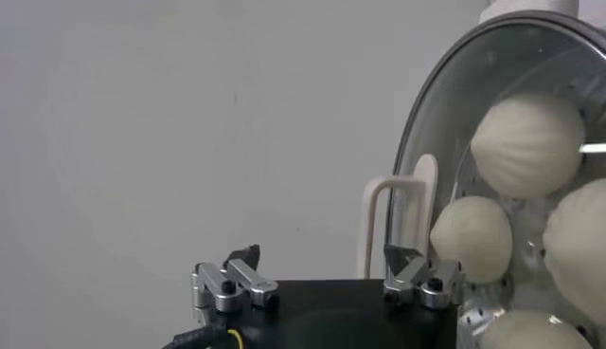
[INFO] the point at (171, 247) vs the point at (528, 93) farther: point at (171, 247)
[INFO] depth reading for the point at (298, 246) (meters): 0.57
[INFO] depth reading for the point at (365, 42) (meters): 0.56
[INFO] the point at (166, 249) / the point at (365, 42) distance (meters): 0.52
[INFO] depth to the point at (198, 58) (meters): 0.55
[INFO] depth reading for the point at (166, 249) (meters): 0.56
